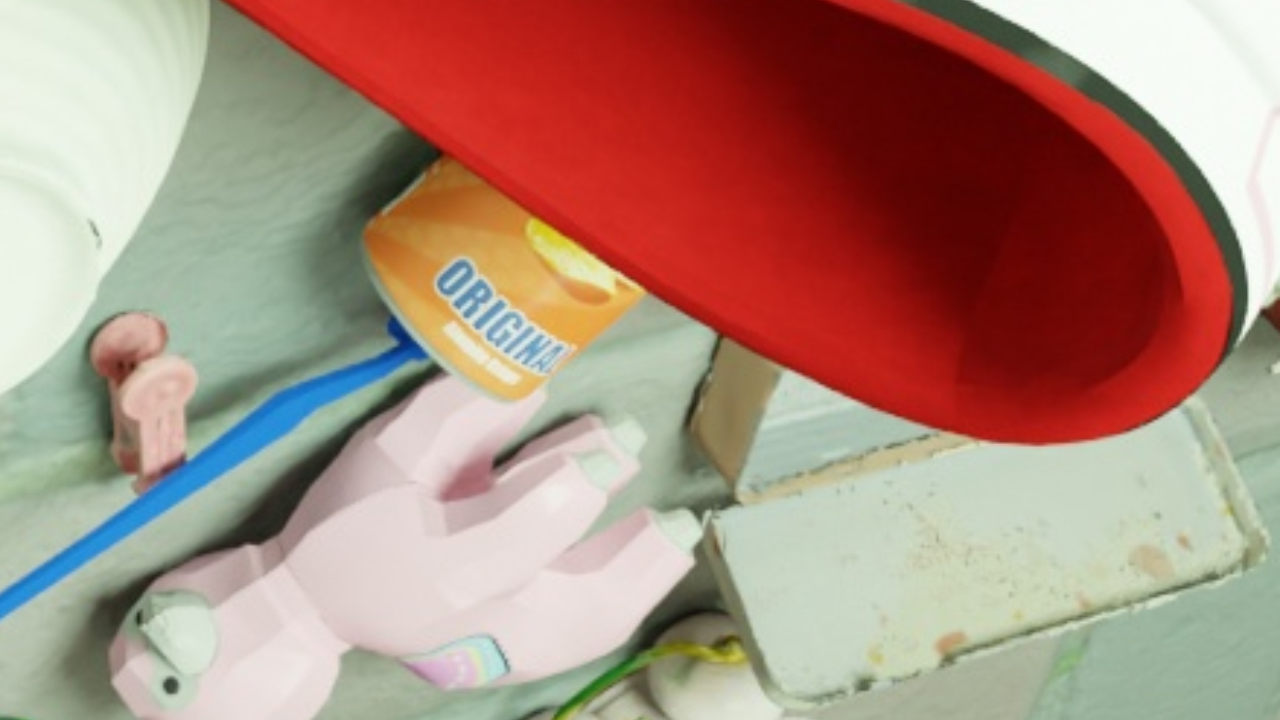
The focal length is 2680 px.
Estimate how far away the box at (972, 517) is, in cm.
88.9
